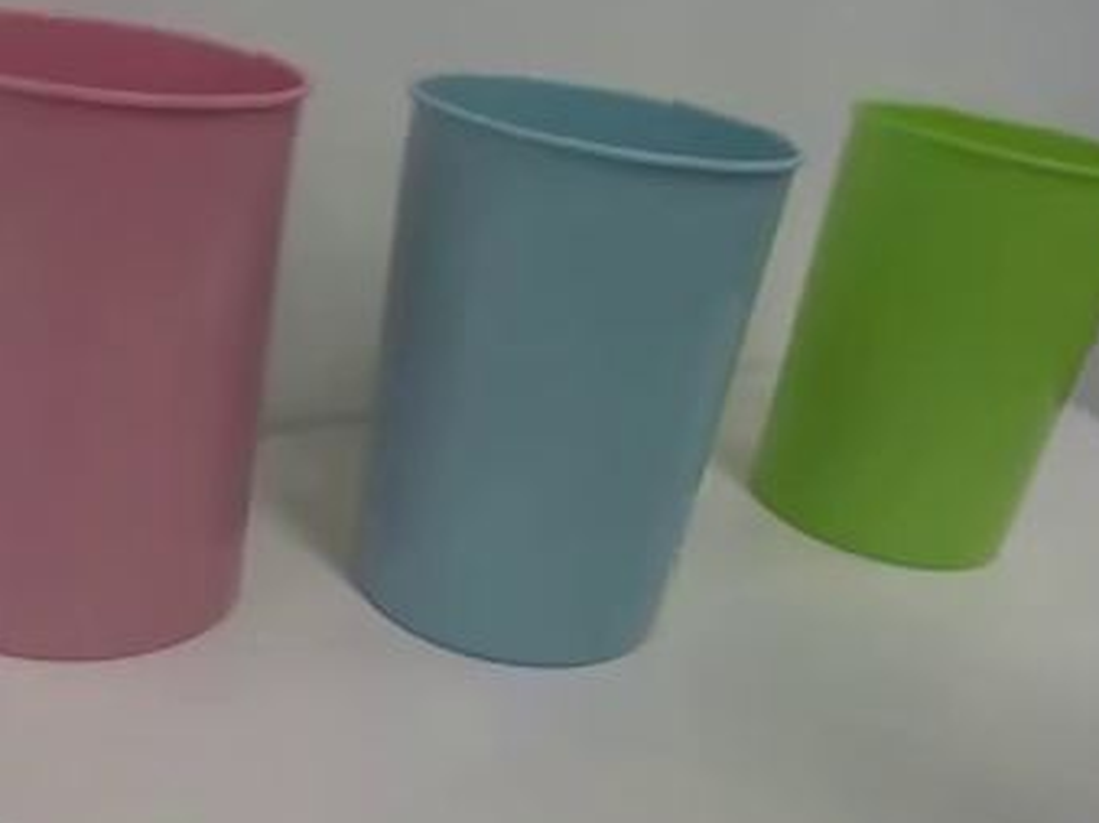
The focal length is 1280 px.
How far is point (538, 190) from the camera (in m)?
0.466
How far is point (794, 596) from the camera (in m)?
0.663
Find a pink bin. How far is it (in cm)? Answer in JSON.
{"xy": [73, 281], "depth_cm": 43.9}
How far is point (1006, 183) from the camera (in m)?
0.610
